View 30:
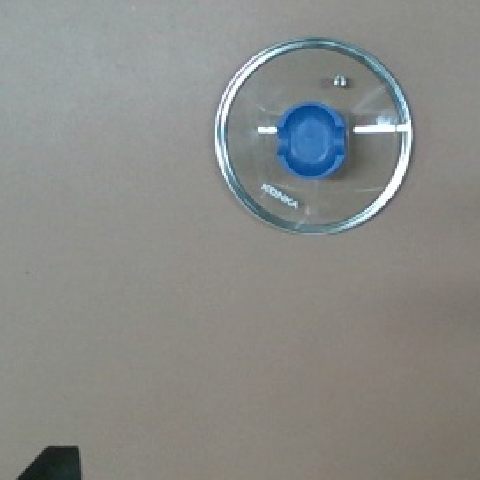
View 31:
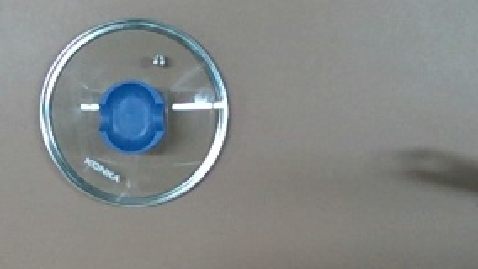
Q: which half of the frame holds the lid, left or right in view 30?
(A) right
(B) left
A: A
